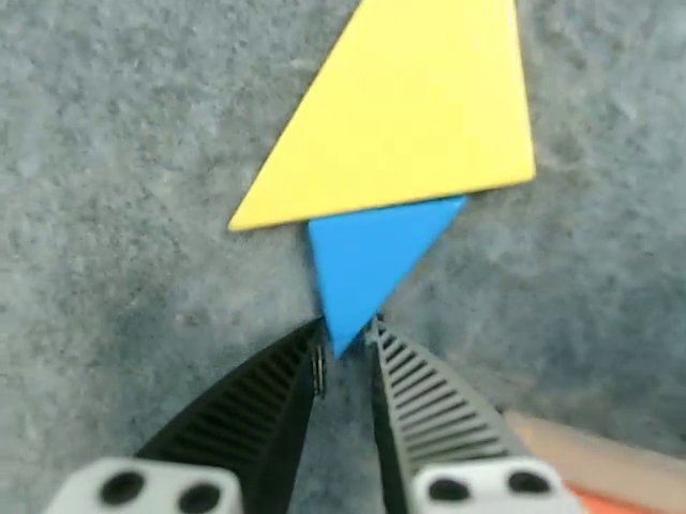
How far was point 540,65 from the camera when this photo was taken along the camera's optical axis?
0.102 m

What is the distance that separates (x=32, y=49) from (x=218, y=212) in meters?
0.066

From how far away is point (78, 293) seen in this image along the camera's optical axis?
0.144 metres

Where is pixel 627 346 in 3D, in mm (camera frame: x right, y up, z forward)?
(66, -20, 112)

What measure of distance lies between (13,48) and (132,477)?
121 mm

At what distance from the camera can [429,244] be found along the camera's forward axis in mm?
114

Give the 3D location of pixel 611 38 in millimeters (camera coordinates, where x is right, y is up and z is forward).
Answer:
(55, 45, 98)

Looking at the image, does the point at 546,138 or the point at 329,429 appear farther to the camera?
the point at 329,429

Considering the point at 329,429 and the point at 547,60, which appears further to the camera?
the point at 329,429

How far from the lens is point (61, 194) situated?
13.8cm

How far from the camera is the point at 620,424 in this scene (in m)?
0.117

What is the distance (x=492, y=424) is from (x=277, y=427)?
0.128ft

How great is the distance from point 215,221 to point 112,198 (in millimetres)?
31

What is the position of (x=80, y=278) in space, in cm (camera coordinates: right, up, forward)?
(-7.7, -0.6, 14.3)

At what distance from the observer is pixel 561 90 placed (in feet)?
0.337

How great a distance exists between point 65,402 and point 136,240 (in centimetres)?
6.3

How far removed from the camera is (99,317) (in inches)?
5.69

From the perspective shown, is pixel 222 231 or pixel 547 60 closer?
pixel 547 60

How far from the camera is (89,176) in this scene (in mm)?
134

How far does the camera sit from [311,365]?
0.115 m

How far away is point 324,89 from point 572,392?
0.093 metres
